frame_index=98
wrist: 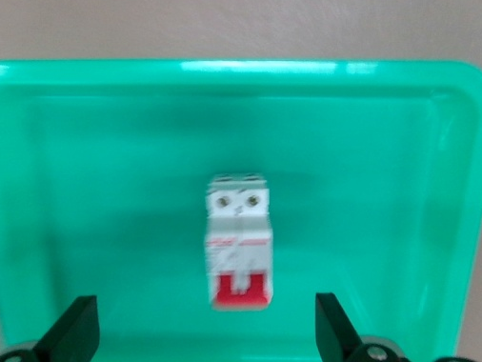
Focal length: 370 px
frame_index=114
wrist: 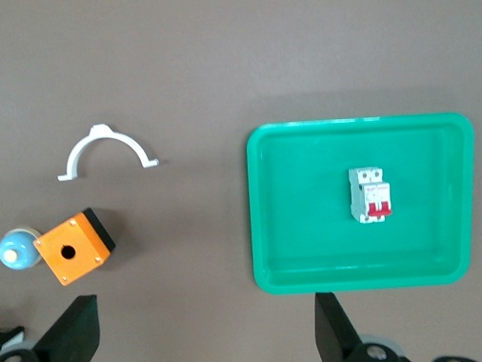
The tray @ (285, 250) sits 58.7 cm from the camera.
